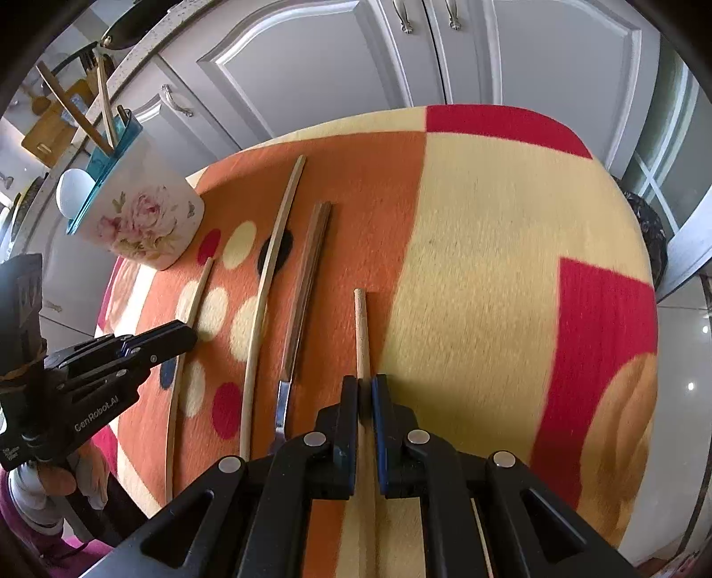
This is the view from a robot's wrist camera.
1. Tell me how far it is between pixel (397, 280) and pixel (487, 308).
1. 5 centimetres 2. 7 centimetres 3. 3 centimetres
1
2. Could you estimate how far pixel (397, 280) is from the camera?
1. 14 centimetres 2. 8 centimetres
1
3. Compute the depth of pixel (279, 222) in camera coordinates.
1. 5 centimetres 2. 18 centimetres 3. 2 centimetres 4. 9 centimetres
2
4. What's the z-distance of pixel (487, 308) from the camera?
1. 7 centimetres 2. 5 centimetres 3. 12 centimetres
3
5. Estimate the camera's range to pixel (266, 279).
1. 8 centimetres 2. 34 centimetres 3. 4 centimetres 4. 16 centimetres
4
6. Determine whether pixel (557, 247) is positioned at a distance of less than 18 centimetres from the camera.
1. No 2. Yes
2
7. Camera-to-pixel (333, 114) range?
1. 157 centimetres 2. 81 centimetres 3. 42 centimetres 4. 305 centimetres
3
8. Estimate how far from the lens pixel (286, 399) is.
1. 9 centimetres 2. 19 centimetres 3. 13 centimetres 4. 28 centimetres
3
